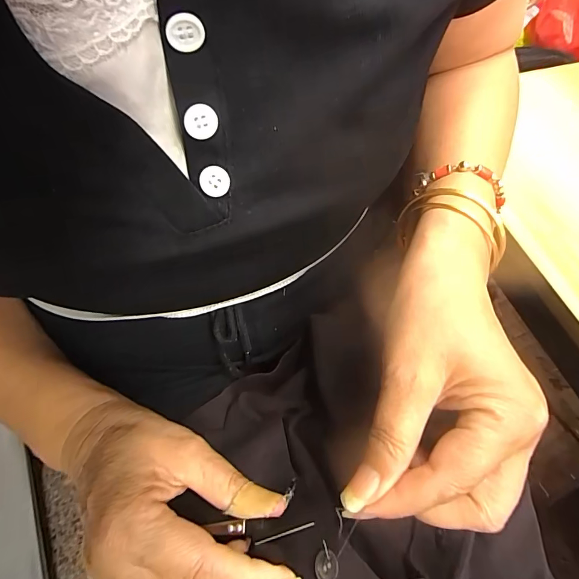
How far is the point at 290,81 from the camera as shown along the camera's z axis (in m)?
0.144

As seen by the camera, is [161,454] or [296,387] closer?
[161,454]

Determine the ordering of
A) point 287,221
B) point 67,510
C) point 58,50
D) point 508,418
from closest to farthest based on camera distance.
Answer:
point 58,50 → point 508,418 → point 287,221 → point 67,510

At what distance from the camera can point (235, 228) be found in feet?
0.567

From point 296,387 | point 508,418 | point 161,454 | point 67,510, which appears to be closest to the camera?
point 508,418

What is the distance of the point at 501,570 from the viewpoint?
210 millimetres

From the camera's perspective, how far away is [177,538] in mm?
171

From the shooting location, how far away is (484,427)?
0.145 meters

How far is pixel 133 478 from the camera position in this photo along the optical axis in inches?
7.31

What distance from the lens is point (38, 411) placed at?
0.712 feet

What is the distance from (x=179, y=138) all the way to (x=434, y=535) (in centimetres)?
23.8

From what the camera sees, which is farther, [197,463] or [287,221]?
[197,463]

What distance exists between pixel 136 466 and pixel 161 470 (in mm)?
13

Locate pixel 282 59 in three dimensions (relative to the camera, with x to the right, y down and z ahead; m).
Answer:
(-0.002, -0.084, 0.139)

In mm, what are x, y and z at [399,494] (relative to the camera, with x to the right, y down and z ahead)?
(46, 85, 153)

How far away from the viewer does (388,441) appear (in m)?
0.161

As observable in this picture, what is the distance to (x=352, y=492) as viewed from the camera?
0.161 m

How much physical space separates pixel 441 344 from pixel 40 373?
0.734 feet

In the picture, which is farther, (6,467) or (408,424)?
(6,467)

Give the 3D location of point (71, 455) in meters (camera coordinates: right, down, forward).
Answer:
(-0.124, 0.095, 0.216)

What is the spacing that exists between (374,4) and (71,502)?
3.382 feet

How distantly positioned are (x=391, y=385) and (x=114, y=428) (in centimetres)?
15.3

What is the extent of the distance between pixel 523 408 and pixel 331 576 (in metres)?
0.116
